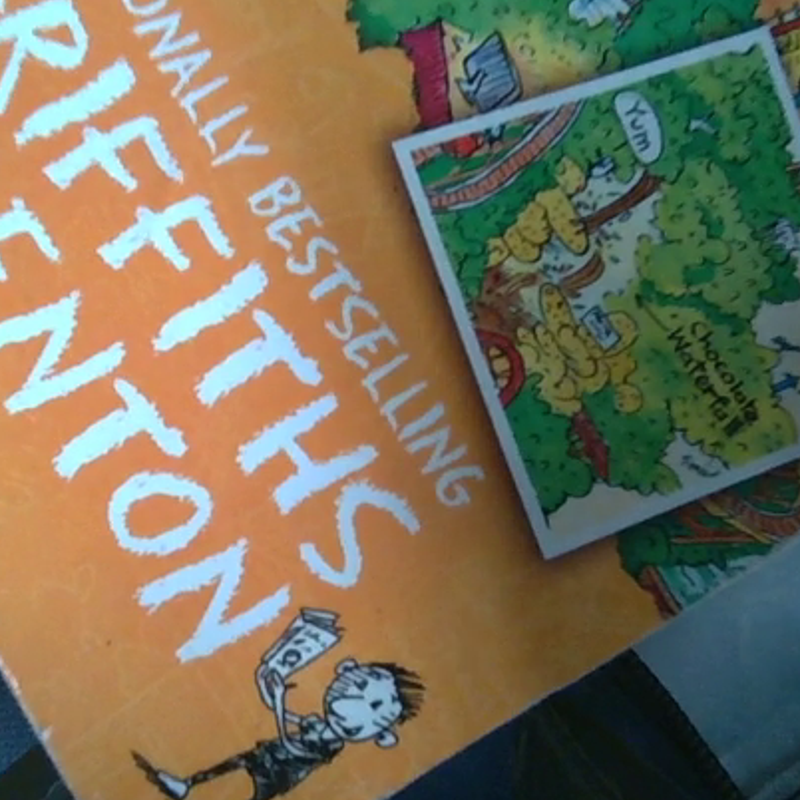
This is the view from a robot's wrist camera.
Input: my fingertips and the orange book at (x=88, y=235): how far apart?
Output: around 6.4 centimeters
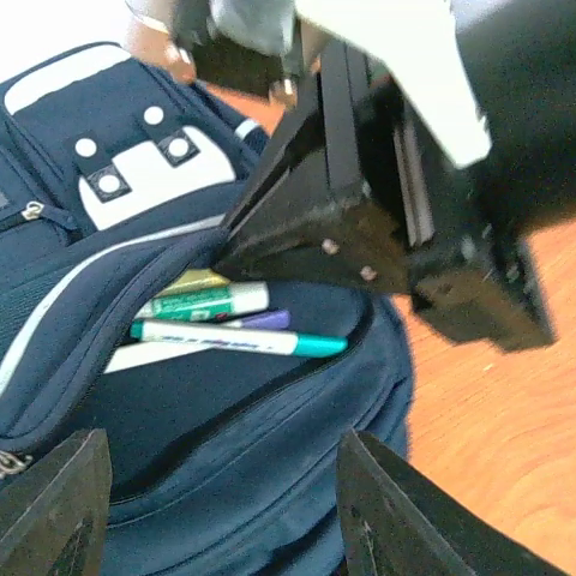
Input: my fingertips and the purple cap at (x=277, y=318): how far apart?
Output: around 19.0 centimeters
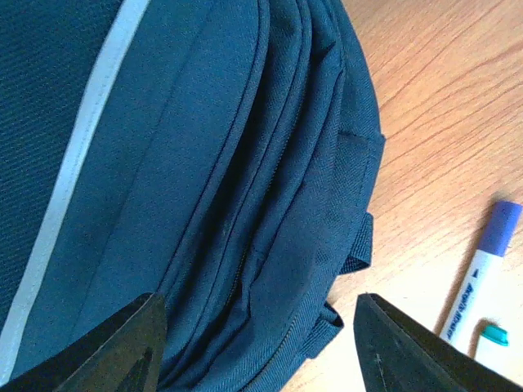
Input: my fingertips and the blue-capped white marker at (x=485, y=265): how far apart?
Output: around 14.7 centimeters
